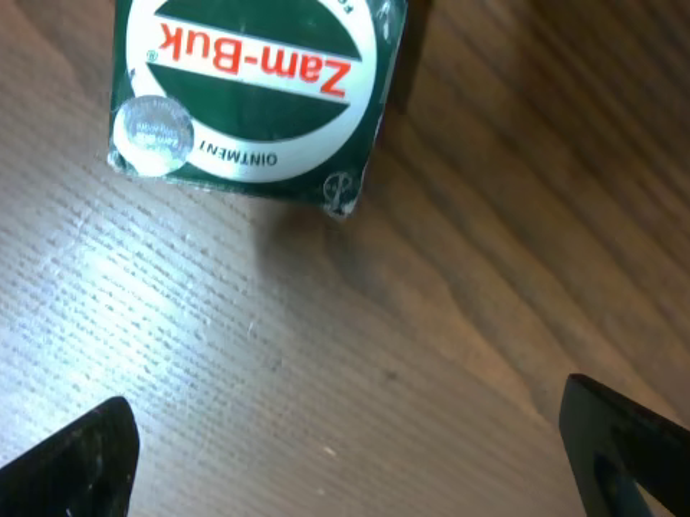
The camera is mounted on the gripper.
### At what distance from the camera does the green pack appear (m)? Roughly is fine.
0.11 m.

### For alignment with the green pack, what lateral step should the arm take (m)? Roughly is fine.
Left 0.02 m.

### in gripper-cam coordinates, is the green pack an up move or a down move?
Up.

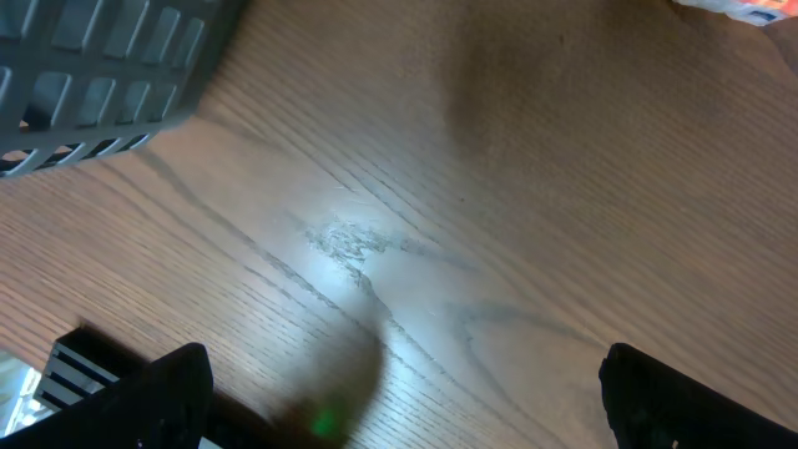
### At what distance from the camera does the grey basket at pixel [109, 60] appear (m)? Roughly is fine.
0.16 m.

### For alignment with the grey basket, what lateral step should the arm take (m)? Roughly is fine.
Left 0.11 m.

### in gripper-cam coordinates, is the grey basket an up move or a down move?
Up.

